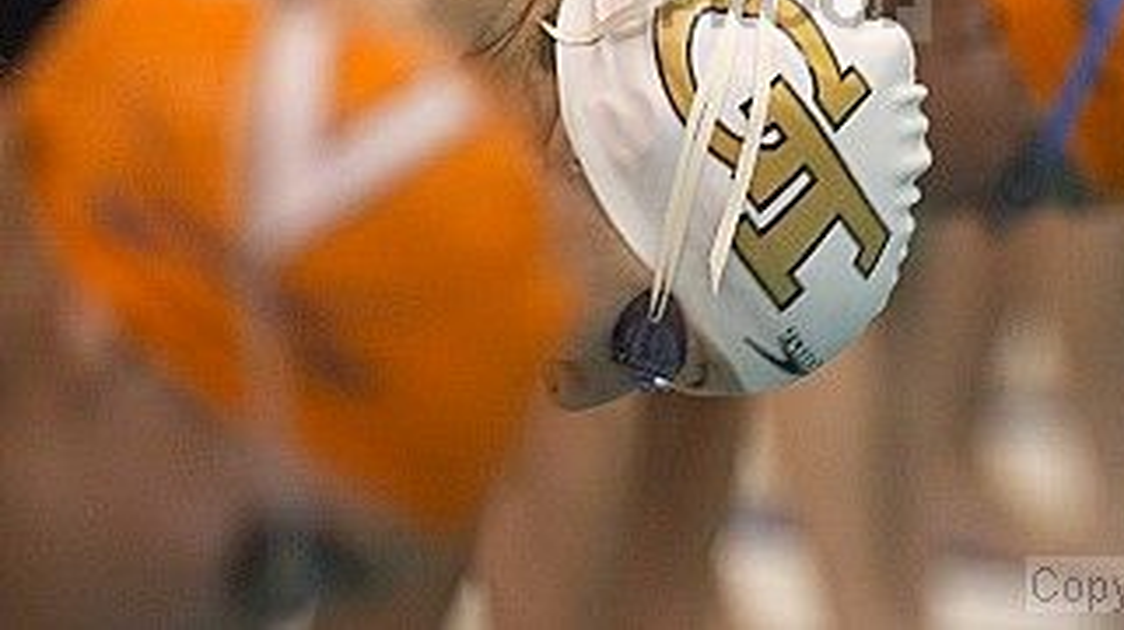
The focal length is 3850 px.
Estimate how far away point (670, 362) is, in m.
1.660
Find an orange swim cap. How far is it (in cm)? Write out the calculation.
Location: (299, 229)
Edge pixels: (61, 19), (516, 425)
Size in the image = √((516 − 61)² + (425 − 19)²) = 610 px
Actual size ≈ 20.7 cm
Distance = focal length × actual size ÷ size in the image = 3850 × 20.7 ÷ 610 = 130.6 cm
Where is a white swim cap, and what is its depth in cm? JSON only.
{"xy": [730, 162], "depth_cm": 159.6}
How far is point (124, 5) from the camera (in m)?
1.314
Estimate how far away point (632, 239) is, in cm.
160.8
